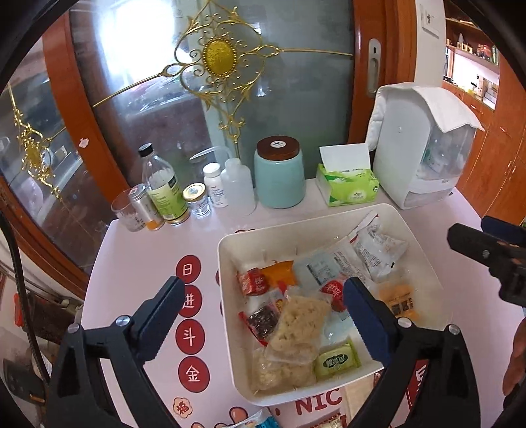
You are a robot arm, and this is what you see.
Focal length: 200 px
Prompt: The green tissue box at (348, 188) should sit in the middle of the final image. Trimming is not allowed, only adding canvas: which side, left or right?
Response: right

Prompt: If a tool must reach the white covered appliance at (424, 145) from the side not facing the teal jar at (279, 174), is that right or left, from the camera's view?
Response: right

